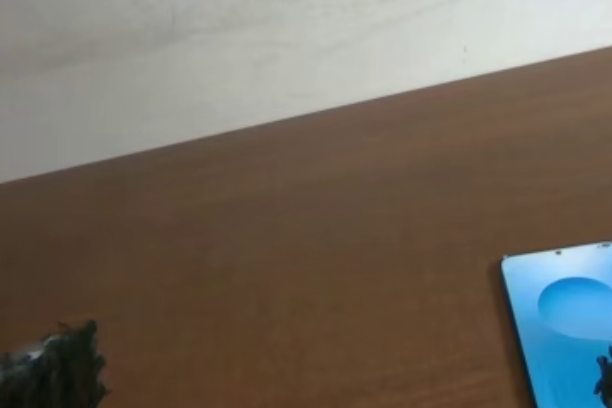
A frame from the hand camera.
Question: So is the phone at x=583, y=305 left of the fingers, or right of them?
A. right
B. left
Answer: A

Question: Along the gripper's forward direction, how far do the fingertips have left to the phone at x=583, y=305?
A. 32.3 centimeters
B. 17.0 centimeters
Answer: B

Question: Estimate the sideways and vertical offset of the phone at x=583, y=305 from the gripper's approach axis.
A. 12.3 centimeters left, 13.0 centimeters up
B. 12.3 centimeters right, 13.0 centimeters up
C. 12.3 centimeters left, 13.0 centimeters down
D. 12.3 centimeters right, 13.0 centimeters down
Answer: D

